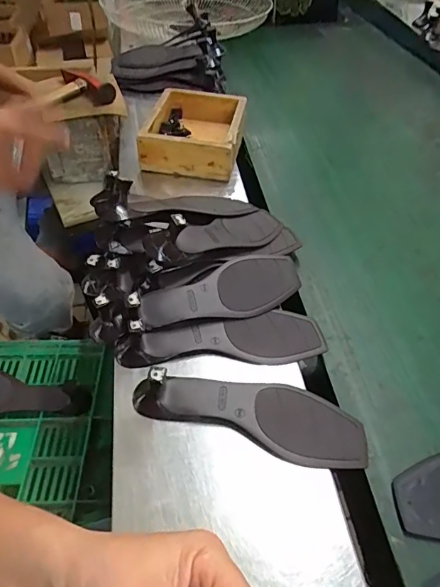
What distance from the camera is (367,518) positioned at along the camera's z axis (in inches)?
17.07

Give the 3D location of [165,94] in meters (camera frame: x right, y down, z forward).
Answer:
(-0.098, -0.358, 0.810)

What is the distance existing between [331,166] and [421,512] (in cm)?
58.9

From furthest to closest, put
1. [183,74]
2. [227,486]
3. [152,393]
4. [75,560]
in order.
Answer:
[183,74] > [152,393] > [227,486] > [75,560]

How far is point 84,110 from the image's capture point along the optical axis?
32.76 inches

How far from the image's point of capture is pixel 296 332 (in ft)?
1.696

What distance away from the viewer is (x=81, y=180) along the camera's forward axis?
926mm

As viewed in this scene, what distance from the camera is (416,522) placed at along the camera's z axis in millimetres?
398

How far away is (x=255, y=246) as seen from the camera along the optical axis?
0.577 m

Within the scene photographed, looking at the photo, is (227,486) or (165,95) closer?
(227,486)

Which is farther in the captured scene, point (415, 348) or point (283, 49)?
point (283, 49)

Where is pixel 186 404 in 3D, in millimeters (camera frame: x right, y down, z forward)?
(-33, 109, 442)

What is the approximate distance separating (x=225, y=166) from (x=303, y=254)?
0.194 meters

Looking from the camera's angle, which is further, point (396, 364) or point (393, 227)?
point (393, 227)

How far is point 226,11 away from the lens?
4.384 ft

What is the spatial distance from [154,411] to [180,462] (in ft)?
0.185

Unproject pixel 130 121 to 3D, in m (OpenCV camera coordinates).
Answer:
(-0.165, -0.320, 0.837)

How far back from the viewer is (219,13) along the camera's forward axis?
1.340 metres

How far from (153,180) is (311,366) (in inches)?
16.01

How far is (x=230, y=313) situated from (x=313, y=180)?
366 mm

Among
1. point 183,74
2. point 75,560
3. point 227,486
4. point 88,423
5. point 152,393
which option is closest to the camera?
point 75,560

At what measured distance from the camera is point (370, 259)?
0.645m

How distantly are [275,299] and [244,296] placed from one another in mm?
37
